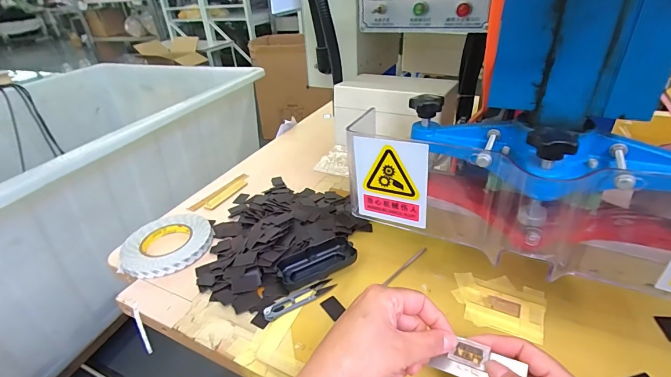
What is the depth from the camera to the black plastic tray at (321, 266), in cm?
50.4
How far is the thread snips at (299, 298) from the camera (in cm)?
46.8
